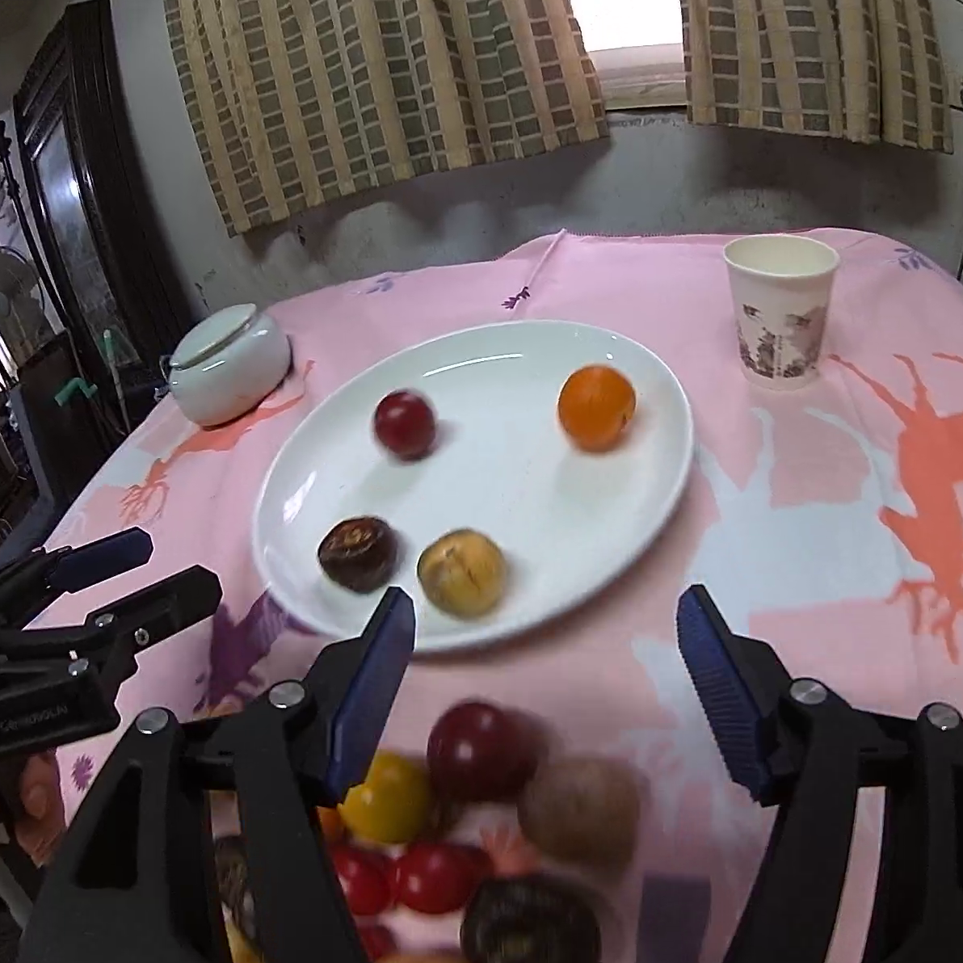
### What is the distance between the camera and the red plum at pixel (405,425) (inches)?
11.3in

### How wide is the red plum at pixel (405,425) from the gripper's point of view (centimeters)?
4.0cm

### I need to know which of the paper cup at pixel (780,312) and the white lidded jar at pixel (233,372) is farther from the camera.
The white lidded jar

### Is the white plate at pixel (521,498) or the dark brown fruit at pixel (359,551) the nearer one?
The dark brown fruit

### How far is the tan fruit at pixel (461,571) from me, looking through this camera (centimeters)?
19.8cm

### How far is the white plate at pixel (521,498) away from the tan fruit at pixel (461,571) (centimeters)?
7.6cm

